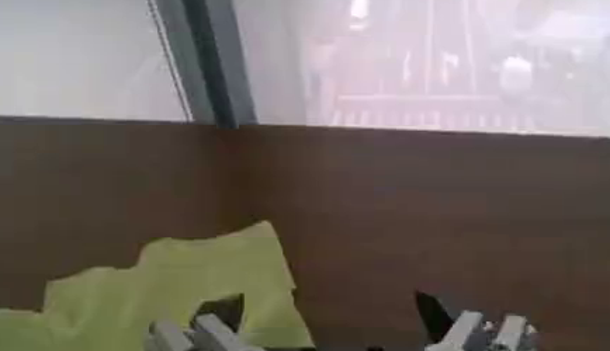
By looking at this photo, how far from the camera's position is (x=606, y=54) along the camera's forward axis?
513mm

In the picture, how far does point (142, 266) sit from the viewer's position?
32.0 centimetres

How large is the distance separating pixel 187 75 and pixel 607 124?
1.779 ft

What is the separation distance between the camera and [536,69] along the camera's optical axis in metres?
0.540

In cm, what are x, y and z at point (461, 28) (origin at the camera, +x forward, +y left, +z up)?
(52.9, -18.0, 16.8)

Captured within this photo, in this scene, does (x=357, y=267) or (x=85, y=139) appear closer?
(x=357, y=267)

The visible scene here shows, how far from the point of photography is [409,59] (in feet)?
1.859

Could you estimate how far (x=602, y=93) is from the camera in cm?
54.0

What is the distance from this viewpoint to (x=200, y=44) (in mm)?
599

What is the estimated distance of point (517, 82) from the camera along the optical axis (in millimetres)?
553

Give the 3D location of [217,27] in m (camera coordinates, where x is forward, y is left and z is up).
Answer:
(0.583, 0.110, 0.185)

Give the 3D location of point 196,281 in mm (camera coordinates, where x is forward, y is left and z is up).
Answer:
(307, 73, -72)

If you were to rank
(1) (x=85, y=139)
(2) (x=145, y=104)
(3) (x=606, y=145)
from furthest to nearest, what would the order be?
(2) (x=145, y=104) > (1) (x=85, y=139) > (3) (x=606, y=145)

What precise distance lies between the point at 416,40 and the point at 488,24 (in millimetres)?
81

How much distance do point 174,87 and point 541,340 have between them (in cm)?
54.6

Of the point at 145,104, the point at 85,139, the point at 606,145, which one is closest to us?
the point at 606,145

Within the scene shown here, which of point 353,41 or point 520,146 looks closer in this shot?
point 520,146

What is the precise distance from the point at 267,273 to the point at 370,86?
1.189 feet

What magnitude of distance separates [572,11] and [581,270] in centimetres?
33.2

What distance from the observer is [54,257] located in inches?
13.72

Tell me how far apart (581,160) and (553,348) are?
0.600 feet

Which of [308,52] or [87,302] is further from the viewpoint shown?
[308,52]

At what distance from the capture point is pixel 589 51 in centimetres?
51.6
